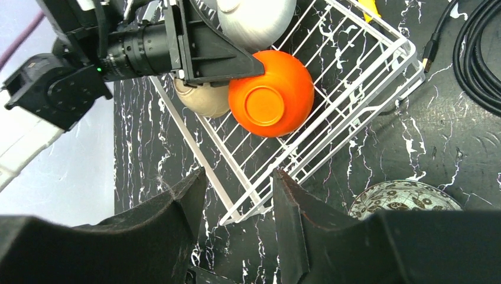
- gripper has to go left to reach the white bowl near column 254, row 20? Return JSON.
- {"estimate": false}
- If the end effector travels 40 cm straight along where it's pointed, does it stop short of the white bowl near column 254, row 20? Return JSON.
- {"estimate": false}
